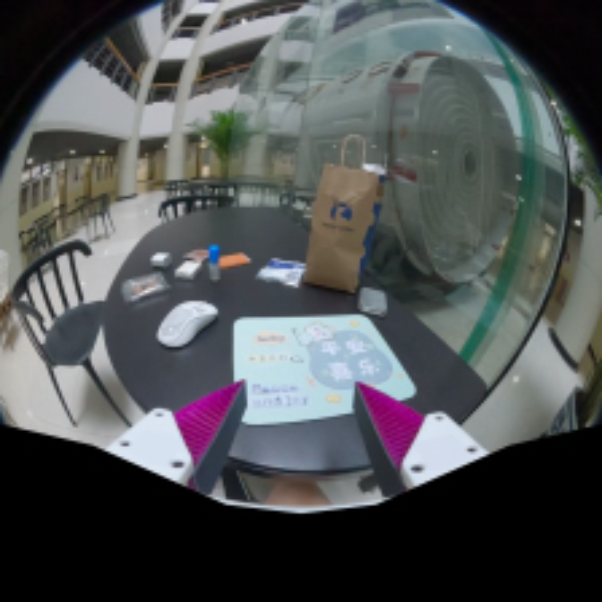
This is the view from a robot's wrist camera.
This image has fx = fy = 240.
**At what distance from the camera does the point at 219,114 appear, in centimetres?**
323.2 centimetres

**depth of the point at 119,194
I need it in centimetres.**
491.5 centimetres

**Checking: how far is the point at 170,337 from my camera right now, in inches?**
13.0 inches

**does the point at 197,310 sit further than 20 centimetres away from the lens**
yes

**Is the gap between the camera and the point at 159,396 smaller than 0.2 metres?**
no

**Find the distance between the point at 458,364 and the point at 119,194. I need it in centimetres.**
812.1 centimetres

